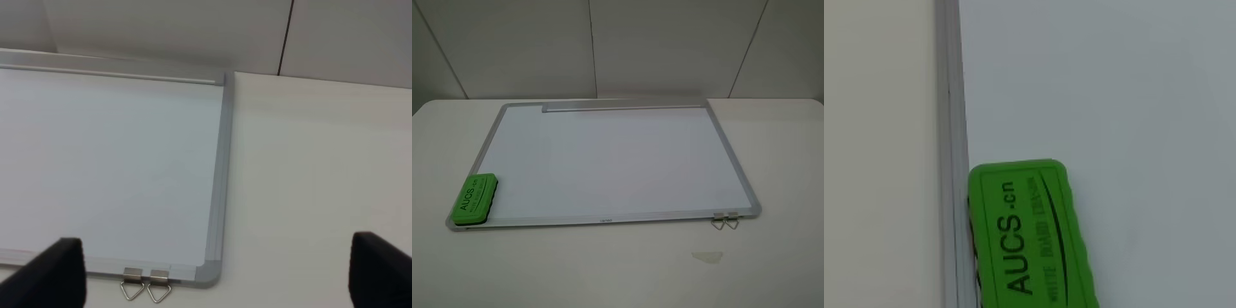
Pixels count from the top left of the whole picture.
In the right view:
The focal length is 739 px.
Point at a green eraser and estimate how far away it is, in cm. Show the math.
Pixel: (1030, 252)
Opposite edges: (975, 261), (1084, 246)
Apparent size = √((1084 − 975)² + (261 − 246)²) = 110 px
Actual size ≈ 5.9 cm
Distance from the camera = focal length × actual size / apparent size = 739 × 5.9 / 110 = 39.6 cm
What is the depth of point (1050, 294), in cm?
37.5
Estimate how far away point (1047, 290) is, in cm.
37.7
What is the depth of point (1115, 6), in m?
0.542
